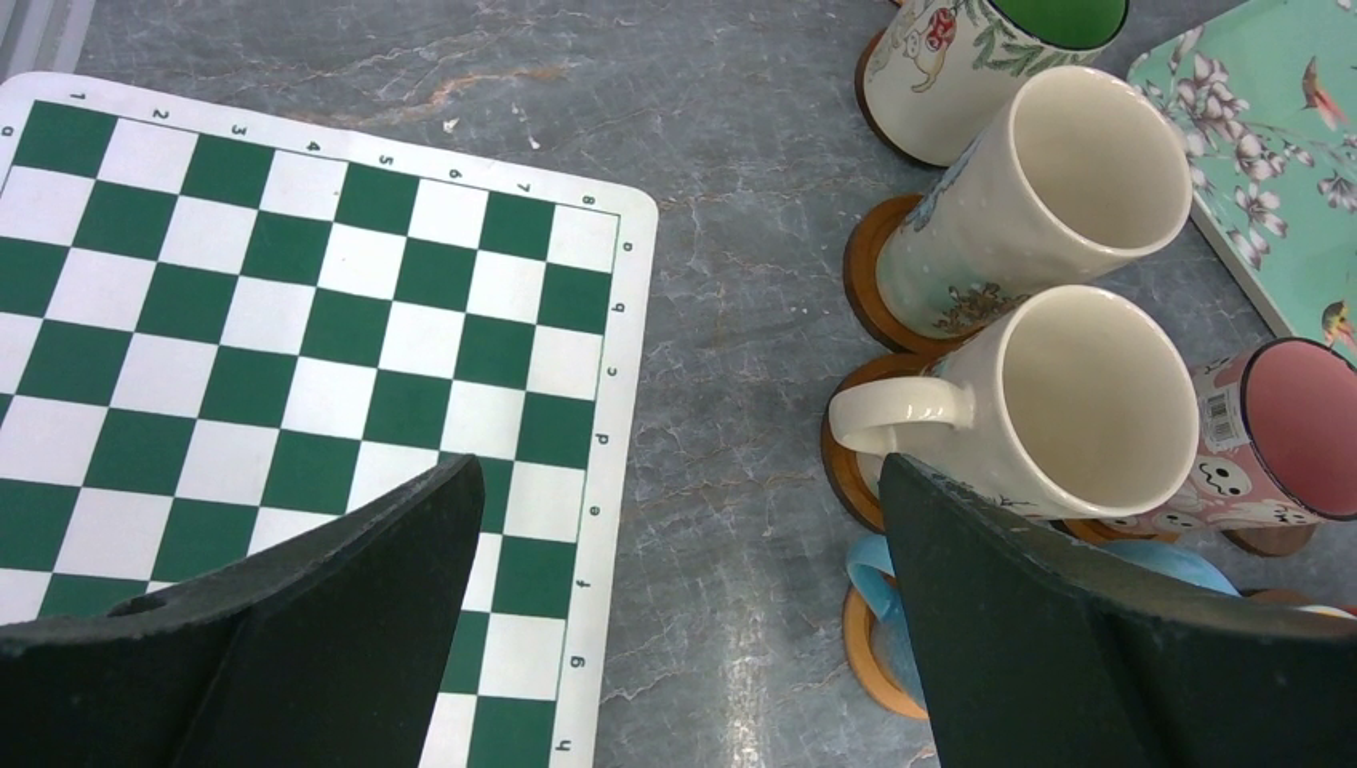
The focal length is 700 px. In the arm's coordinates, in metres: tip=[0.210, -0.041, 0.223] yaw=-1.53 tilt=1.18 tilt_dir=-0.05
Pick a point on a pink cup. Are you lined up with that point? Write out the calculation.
Pink cup: at (1269, 479)
Spot straight below the gripper: (594, 543)
Offset right in the picture ~ 0.281 m
Offset up in the picture ~ 0.021 m
Picture right, in the arm's axes = (cos(yaw), sin(yaw)) = (cos(-1.53), sin(-1.53)) = (0.041, -0.999)
Picture up, in the arm's axes = (-sin(yaw), cos(yaw)) = (0.999, 0.041)
Move = offset right * picture right + offset up * picture up = 0.281 * (0.041, -0.999) + 0.021 * (0.999, 0.041) = (0.033, -0.280) m
New position = tip + move = (0.210, -0.041) + (0.033, -0.280) = (0.243, -0.321) m
Length of the move = sqrt(0.033**2 + (-0.280)**2) = 0.282 m
Lined up (within 0.02 m)? 0.282 >= 0.02, so no
